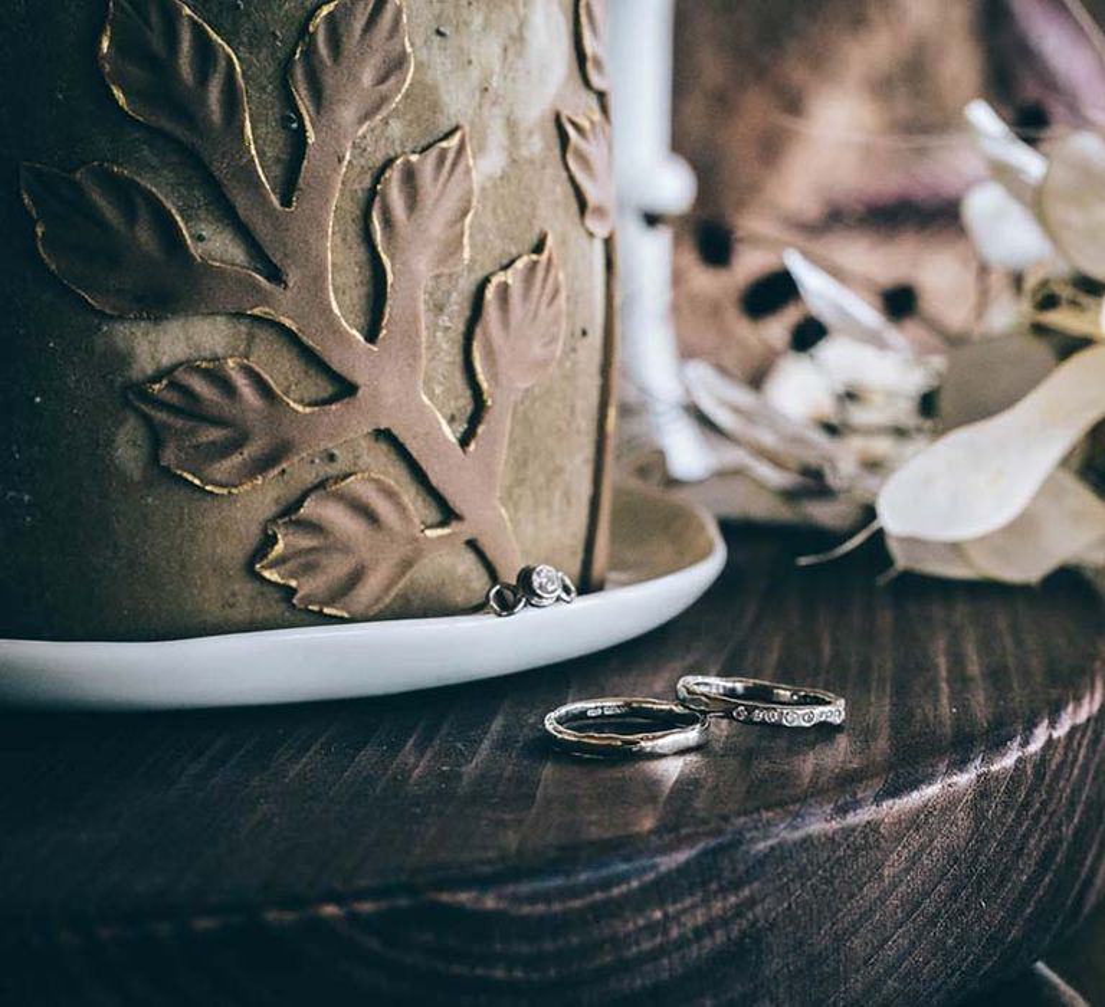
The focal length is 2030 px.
Q1. how big is the wedding ring at (x=761, y=701) lengthwise
In m, please.
A1. about 0.022m

Q2. So how long's the gold leaf detail at (x=223, y=423) (m)?
A2. about 0.025m

Q3. Which has the larger depth value, the white petal at (x=840, y=305) or the gold leaf detail at (x=223, y=423)?
A3. the white petal

Q4. how long the embossed leaf pattern at (x=114, y=240) in real life
In m, please.
A4. about 0.026m

Q5. How far should the jaws open to grab the embossed leaf pattern at (x=114, y=240) (m)?
A5. about 0.015m

Q6. Say how far the wedding ring at (x=761, y=701) is from the white petal at (x=840, y=305). In m, please.
A6. about 0.092m

Q7. Could you tell me whether the gold leaf detail at (x=223, y=423) would fit into a gap 0.03m wide? Yes or no?
A7. yes

